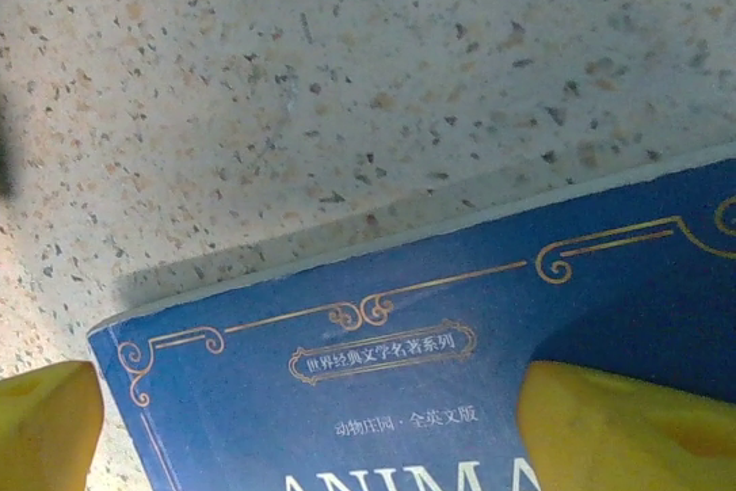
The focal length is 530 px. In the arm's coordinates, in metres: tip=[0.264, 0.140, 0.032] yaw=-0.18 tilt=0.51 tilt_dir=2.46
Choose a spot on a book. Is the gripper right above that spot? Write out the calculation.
Book: at (349, 381)
Going straight down, the gripper lands at: (340, 353)
Gap right in the picture ≈ 0.002 m
Gap up in the picture ≈ -0.006 m
Picture right, in the arm's axes = (cos(yaw), sin(yaw)) = (cos(-0.18), sin(-0.18)) = (0.984, -0.179)
Picture up, in the arm's axes = (-sin(yaw), cos(yaw)) = (0.179, 0.984)
Move = gap right × picture right + gap up × picture up = 0.002 × (0.984, -0.179) + (-0.006) × (0.179, 0.984) = (0.001, -0.006) m
Goal = tip + move = (0.264, 0.140) + (0.001, -0.006) = (0.265, 0.134) m
Distance to move = √(0.001² + (-0.006)²) = 0.006 m
Lined up (within 0.02 m)? 0.006 < 0.02, so yes
